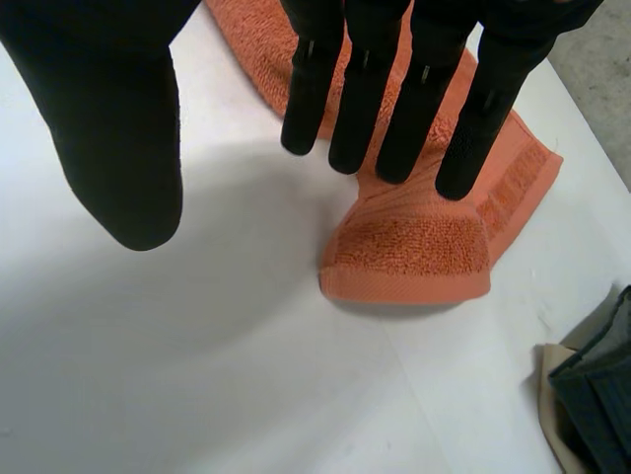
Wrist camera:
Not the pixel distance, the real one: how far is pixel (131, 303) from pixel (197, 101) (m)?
Around 0.109 metres
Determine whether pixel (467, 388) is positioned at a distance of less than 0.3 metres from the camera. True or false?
True
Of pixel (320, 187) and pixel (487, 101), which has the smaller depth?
Pixel (487, 101)
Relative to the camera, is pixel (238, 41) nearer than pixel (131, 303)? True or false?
False
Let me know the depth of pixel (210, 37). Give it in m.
Around 0.227 metres
